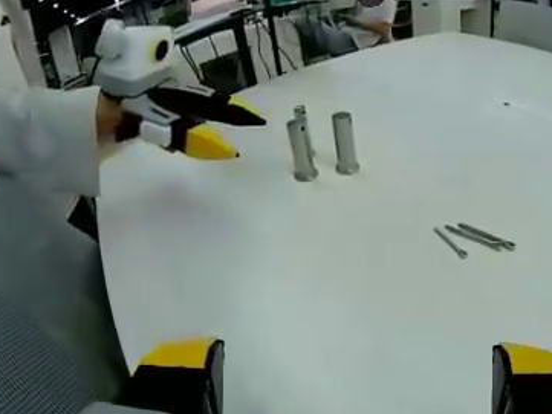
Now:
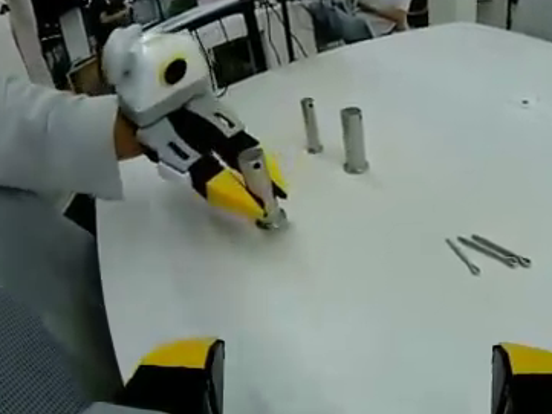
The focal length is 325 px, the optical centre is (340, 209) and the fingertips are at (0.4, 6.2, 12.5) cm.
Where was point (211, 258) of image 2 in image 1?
[209, 257]
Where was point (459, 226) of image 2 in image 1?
[446, 216]
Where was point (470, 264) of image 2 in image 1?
[458, 249]
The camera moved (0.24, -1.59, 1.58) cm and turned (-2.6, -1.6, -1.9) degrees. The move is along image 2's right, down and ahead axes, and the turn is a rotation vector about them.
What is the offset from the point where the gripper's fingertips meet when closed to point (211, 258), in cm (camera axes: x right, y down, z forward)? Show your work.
Match in image 1: (209, 257)
Lens distortion: too large to triangulate
Estimated depth ~ 25.9 cm
Right of the camera ~ -10.9 cm
Down from the camera ~ 4.3 cm
From the fingertips = (right, down, depth) - fingertips = (-10.9, 4.3, 25.9) - (0.4, 6.2, 12.5) = (-11.3, -1.9, 13.4) cm
Between the fingers? no
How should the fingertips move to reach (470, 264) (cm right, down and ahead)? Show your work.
Match in image 1: (458, 249)
Lens distortion: small
With the camera's turn undone = (458, 249) rotated by (2.6, 1.6, 1.9) degrees = (467, 239)
Parallax in y = 239 - 264 = -25 px
Pixels from centre = 239 - 209 = 30 px
Depth = (focal length * move down - pixels from centre * move ahead) / parallax = (325 * (-1.59) - 30 * 1.58) / (-25) = (-516.75 - 47.4) / (-25) = -564.15 / (-25) = 22.6 cm
Right of the camera ~ 9.7 cm
Down from the camera ~ 4.1 cm
From the fingertips = (right, down, depth) - fingertips = (9.7, 4.1, 22.6) - (0.4, 6.2, 12.5) = (9.3, -2.1, 10.1) cm
Between the fingers? no
